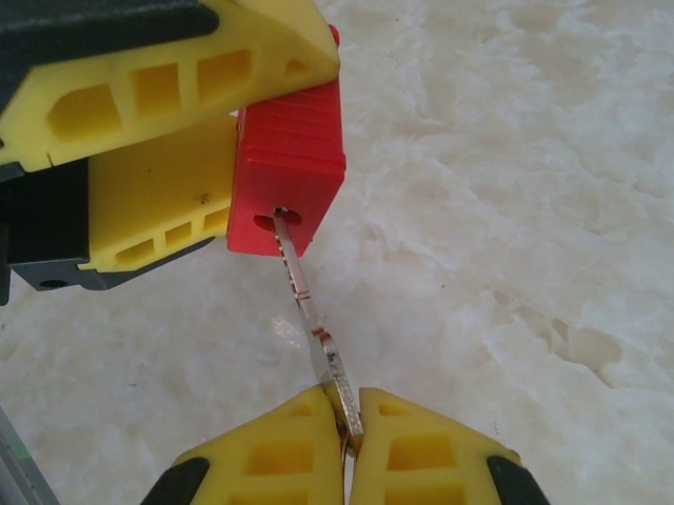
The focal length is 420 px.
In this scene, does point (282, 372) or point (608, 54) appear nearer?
point (282, 372)

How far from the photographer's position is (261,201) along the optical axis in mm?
87

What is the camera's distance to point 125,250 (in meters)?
0.110

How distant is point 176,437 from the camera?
0.260m

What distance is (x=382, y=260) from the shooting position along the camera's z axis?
11.16 inches

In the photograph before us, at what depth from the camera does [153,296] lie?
30.5 centimetres

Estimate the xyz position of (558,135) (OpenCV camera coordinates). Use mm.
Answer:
(160, -88, 297)

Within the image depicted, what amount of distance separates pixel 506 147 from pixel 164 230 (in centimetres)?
26.7

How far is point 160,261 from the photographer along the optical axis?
12.1 centimetres

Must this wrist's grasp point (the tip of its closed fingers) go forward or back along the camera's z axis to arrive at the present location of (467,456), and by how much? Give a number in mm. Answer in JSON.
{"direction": "back", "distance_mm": 29}

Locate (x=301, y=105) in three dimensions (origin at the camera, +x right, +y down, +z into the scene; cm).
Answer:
(-0.7, -3.1, 8.4)

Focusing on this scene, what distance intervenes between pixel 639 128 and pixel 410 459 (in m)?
0.319

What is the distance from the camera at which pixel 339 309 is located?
0.901 feet

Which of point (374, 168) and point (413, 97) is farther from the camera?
point (413, 97)

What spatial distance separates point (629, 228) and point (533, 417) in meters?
0.136

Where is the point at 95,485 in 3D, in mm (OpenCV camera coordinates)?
(-152, 144, 257)

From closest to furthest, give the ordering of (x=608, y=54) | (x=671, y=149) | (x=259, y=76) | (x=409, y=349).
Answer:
(x=259, y=76)
(x=409, y=349)
(x=671, y=149)
(x=608, y=54)

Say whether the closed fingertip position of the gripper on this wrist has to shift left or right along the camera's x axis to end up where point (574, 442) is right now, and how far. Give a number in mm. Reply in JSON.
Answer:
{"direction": "right", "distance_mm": 127}

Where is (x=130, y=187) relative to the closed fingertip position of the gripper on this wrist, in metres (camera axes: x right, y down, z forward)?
(-0.054, -0.053, 0.013)

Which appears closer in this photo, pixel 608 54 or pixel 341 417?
pixel 341 417

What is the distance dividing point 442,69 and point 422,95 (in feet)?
0.101

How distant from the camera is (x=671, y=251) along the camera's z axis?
25.0cm

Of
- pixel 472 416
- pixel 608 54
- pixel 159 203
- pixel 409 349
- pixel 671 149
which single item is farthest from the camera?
pixel 608 54

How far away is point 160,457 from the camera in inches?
10.11

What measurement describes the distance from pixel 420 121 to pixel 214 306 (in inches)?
8.29

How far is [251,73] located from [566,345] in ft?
0.785

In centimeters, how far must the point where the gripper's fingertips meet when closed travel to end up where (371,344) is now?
17.1
